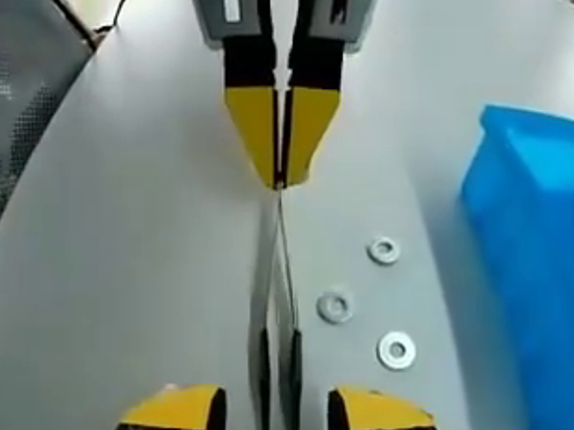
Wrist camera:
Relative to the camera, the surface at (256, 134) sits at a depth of 17 cm.
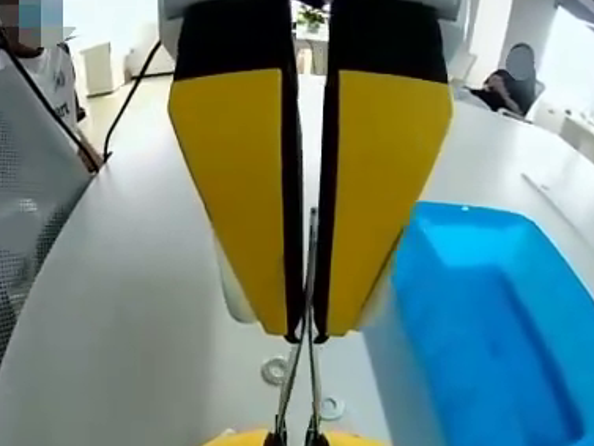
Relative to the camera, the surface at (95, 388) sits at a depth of 13 cm.
